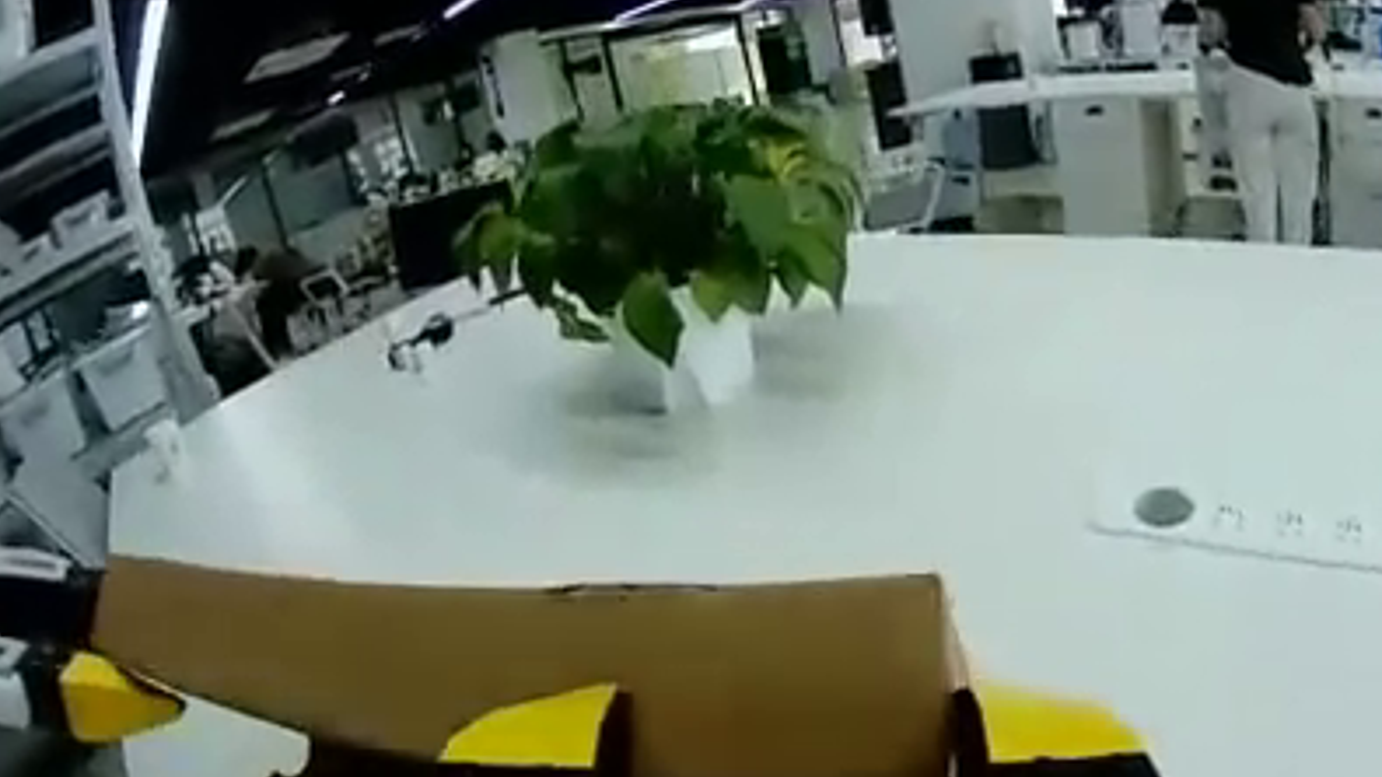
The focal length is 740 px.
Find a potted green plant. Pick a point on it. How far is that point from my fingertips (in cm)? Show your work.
Where the fingertips would meet: at (847, 673), depth ≈ 12.8 cm
Potted green plant: at (673, 218), depth ≈ 59.1 cm
Ahead = object depth − fingertip depth = 59.1 − 12.8 = 46.3 cm
Right of the fingertips ≈ -10.4 cm
Down from the fingertips ≈ -18.1 cm
Straight-line distance = √(ahead² + right² + down²) = √(46.3² + (-10.4)² + (-18.1)²) = 50.8 cm
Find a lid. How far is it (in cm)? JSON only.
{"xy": [540, 673], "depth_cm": 11.9}
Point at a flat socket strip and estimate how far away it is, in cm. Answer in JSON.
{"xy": [1303, 533], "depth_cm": 35.6}
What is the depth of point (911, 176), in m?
4.045
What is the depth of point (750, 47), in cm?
573.2
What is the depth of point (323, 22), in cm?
441.9
